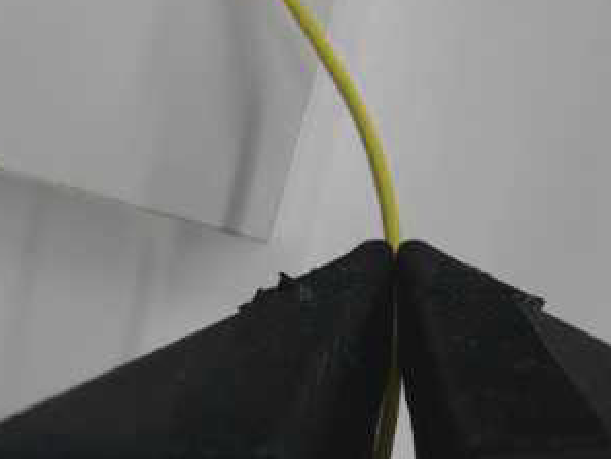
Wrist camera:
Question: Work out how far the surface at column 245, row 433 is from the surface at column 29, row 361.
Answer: 14.3 cm

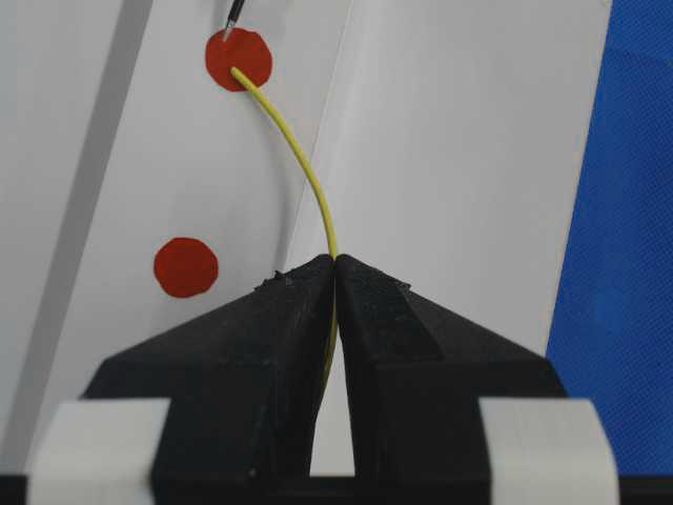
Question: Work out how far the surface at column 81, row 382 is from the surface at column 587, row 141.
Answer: 17.0 cm

